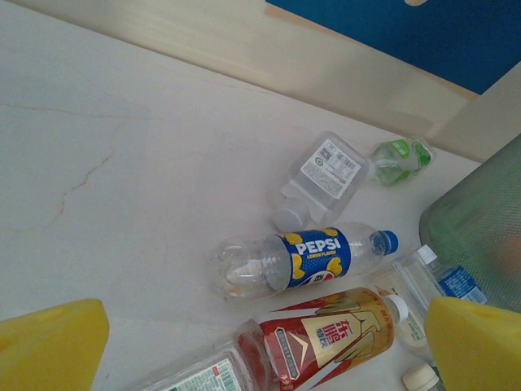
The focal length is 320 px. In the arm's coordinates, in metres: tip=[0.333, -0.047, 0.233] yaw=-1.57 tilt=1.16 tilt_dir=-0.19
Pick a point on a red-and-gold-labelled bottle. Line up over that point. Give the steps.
Red-and-gold-labelled bottle: pixel (326, 338)
Going straight down, the gripper lands: below the image
Error right in the image ≈ 0.120 m
Error up in the image ≈ 0.041 m
Image right, in the arm's axes = (cos(yaw), sin(yaw)) = (cos(-1.57), sin(-1.57)) = (0.001, -1.000)
Image up, in the arm's axes = (-sin(yaw), cos(yaw)) = (1.000, 0.001)
Move = error right * image right + error up * image up = 0.120 * (0.001, -1.000) + 0.041 * (1.000, 0.001) = (0.041, -0.120) m
Target = tip + move = (0.333, -0.047) + (0.041, -0.120) = (0.374, -0.167) m
Distance to move = sqrt(0.041^2 + (-0.120)^2) = 0.127 m
Lined up before moving (within 0.02 m)? 0.127 >= 0.02, so no
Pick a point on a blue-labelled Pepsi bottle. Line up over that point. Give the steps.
Blue-labelled Pepsi bottle: pixel (313, 257)
Going straight down, the gripper lands: below the image
Error right in the image ≈ 0.119 m
Error up in the image ≈ 0.118 m
Image right, in the arm's axes = (cos(yaw), sin(yaw)) = (cos(-1.57), sin(-1.57)) = (0.001, -1.000)
Image up, in the arm's axes = (-sin(yaw), cos(yaw)) = (1.000, 0.001)
Move = error right * image right + error up * image up = 0.119 * (0.001, -1.000) + 0.118 * (1.000, 0.001) = (0.118, -0.119) m
Target = tip + move = (0.333, -0.047) + (0.118, -0.119) = (0.451, -0.166) m
Distance to move = sqrt(0.118^2 + (-0.119)^2) = 0.168 m
Lined up before moving (within 0.02 m)? 0.168 >= 0.02, so no
